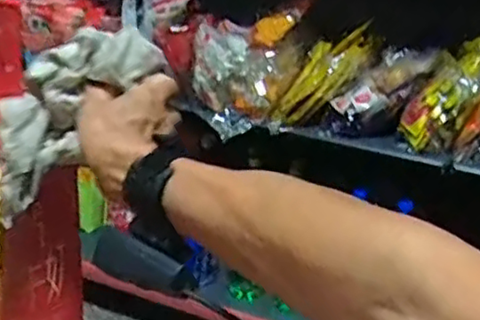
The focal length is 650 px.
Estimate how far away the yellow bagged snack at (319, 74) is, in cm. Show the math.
Edges: (270, 118), (368, 29)
Physical size ≈ 27.9 cm
Apparent size = √((368 - 270)² + (118 - 29)²) = 132 px
Depth = focal length × physical size / apparent size = 650 × 27.9 / 132 = 137.4 cm
